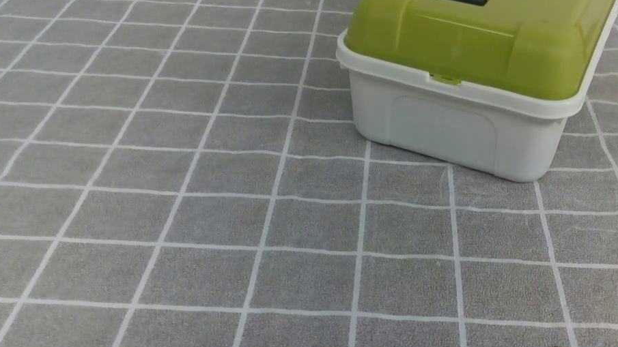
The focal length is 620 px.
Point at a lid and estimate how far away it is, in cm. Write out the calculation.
Pixel: (511, 43)
Edges: (348, 48), (594, 48)
Size in pixels = 594 - 348 = 246 px
Actual size ≈ 13.7 cm
Distance from the camera = focal length × actual size / size in pixels = 620 × 13.7 / 246 = 34.5 cm
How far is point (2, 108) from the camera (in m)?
0.426
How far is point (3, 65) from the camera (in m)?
0.469
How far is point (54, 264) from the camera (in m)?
0.317
